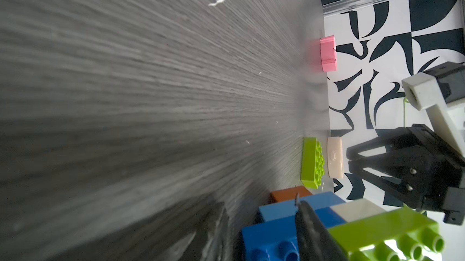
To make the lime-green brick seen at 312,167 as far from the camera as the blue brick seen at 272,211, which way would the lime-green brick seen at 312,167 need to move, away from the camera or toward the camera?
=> toward the camera
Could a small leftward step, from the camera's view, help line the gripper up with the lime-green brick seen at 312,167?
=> no
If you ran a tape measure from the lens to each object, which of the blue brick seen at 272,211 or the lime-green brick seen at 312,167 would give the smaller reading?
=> the blue brick
